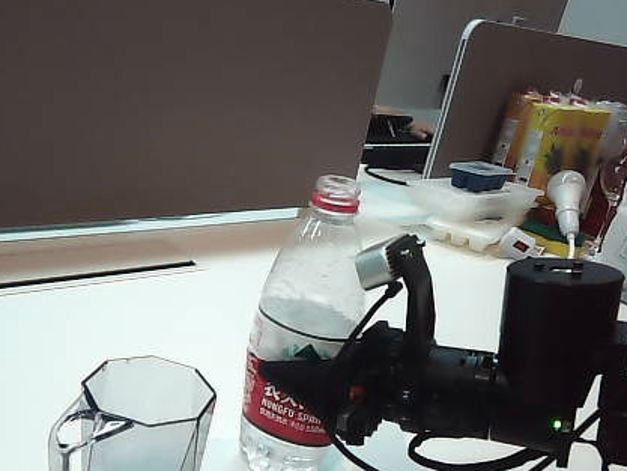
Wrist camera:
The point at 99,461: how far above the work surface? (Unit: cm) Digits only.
7.1
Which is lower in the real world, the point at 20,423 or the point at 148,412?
point at 20,423
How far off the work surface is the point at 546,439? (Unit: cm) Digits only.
11.1
